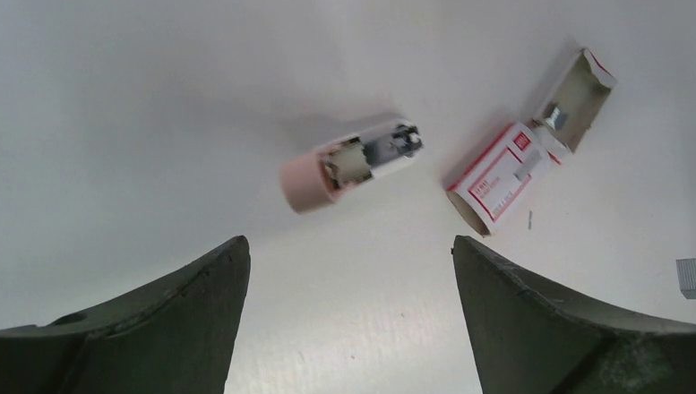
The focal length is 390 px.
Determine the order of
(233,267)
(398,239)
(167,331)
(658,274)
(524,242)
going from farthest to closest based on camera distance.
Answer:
(658,274) > (524,242) > (398,239) > (233,267) > (167,331)

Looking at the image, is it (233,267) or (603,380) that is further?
(233,267)

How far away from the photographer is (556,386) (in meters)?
0.073

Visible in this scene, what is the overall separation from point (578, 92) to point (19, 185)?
1.094 ft

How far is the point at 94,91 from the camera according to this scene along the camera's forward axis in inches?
6.96

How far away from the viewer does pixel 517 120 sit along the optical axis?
10.20 inches

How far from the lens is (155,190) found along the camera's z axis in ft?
0.607

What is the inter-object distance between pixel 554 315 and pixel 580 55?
0.263m

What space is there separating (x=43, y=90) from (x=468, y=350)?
26.6 cm

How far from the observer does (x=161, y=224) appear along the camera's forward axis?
0.186m

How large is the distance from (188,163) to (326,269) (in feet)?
0.294

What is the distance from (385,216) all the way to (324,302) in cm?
6.0

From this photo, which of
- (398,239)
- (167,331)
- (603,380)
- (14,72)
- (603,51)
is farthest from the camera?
(603,51)

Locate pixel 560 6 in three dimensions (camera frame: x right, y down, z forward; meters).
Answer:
(0.153, -0.137, 0.274)

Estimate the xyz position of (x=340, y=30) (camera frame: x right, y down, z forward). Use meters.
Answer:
(-0.004, -0.093, 0.217)

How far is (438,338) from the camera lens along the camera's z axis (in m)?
0.237

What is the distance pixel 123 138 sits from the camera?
0.181 m

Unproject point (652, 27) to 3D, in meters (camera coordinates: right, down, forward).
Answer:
(0.249, -0.139, 0.308)

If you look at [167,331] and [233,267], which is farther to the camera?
[233,267]

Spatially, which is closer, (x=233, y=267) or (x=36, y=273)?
(x=233, y=267)

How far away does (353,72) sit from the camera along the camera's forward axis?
0.720ft

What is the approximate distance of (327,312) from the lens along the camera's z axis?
0.213 meters

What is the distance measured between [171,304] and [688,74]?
42.8 centimetres
